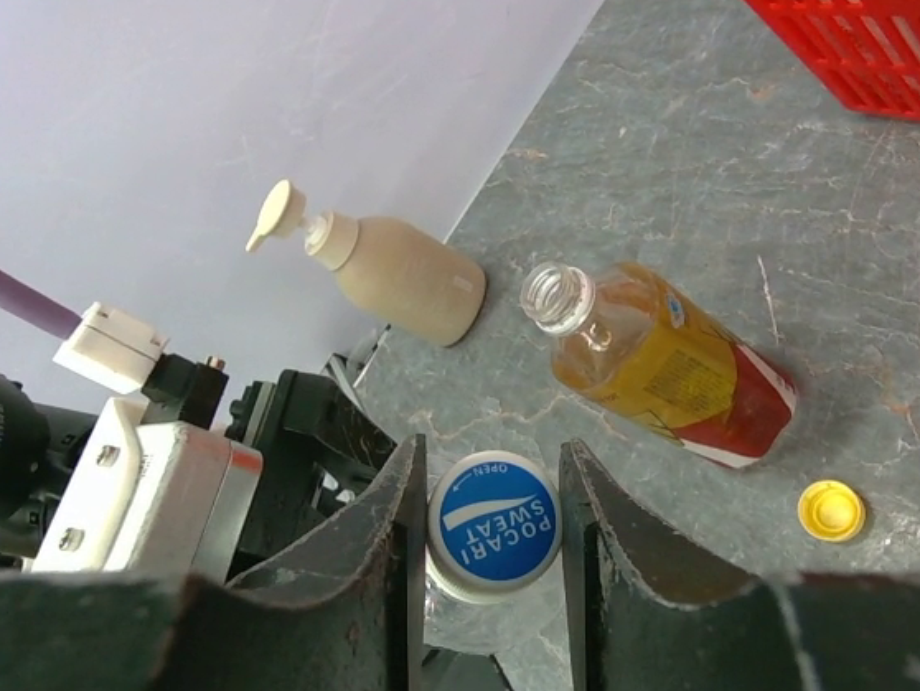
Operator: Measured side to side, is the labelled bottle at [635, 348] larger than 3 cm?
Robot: yes
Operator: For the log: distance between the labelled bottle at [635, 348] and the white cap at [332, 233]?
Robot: approx 32.4 cm
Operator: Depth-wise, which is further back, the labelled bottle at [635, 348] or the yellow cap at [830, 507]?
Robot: That's the yellow cap.
